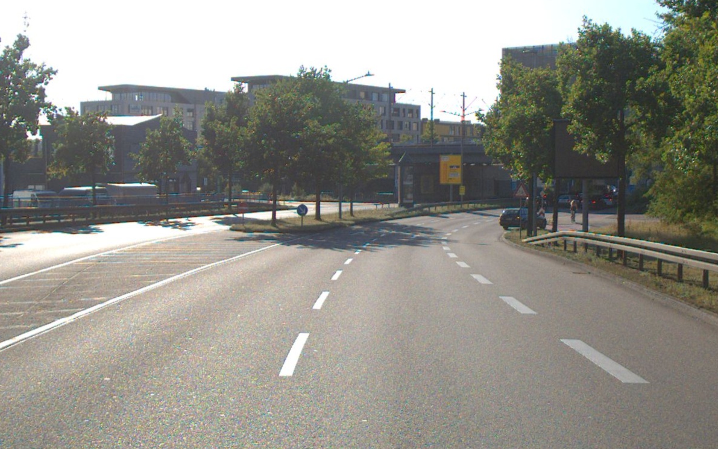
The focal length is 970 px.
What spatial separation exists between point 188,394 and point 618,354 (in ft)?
16.5

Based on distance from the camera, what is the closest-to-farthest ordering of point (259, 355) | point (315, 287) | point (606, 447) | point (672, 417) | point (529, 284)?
1. point (606, 447)
2. point (672, 417)
3. point (259, 355)
4. point (315, 287)
5. point (529, 284)

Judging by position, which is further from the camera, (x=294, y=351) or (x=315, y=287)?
(x=315, y=287)

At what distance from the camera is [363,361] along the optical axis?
9.92 metres

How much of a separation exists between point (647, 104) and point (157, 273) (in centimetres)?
1413

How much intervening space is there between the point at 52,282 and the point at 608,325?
35.6 ft

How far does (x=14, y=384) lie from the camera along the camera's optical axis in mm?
8586

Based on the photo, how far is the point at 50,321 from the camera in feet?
42.2

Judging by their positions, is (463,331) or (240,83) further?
(240,83)

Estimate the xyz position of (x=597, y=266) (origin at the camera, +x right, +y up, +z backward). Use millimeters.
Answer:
(6342, -1055, -25671)

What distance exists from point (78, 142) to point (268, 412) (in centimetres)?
4941

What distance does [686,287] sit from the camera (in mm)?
17972

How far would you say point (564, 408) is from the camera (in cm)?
761

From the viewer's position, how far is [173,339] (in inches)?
447

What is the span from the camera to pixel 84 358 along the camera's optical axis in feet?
32.4

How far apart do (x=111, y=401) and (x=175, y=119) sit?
59803mm

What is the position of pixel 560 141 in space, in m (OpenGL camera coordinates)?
(7.63, 2.97, -36.52)

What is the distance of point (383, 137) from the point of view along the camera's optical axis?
75149 mm

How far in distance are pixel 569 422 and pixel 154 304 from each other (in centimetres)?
930

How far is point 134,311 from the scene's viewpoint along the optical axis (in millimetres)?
14138

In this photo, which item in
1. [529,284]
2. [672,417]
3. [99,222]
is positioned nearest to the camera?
[672,417]

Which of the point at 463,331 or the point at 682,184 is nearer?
the point at 463,331

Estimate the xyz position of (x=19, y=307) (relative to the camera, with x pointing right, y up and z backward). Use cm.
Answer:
(-499, -116, -1453)
